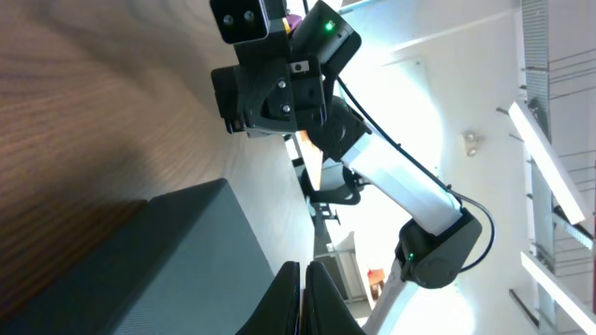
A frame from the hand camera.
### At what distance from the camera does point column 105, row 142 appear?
Approximately 0.265 meters

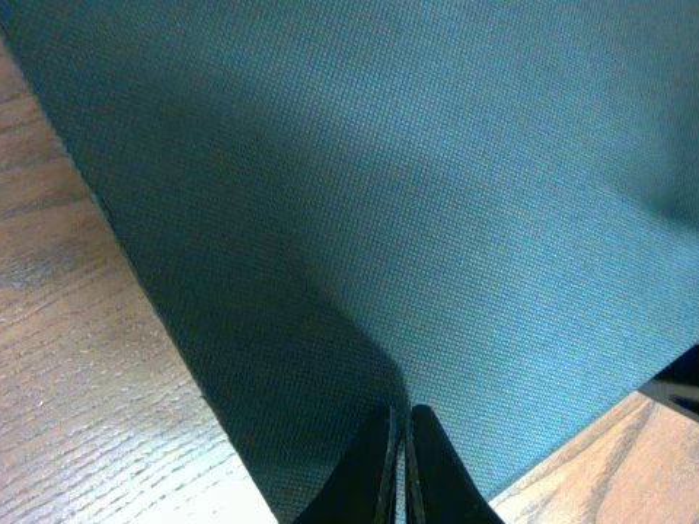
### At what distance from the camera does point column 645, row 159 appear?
Approximately 0.114 meters

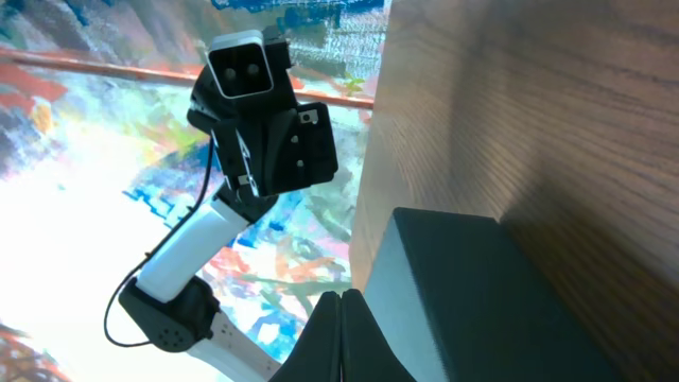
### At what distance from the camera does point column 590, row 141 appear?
Approximately 0.183 meters

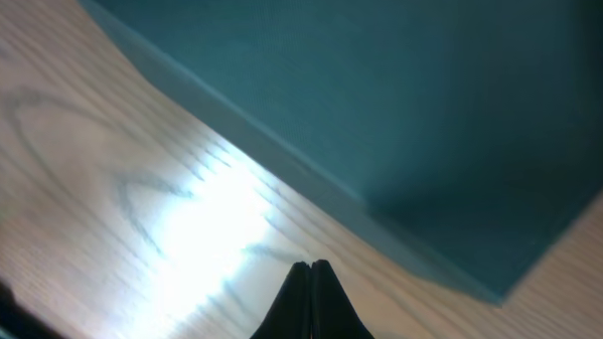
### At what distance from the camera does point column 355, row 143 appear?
Approximately 0.128 meters

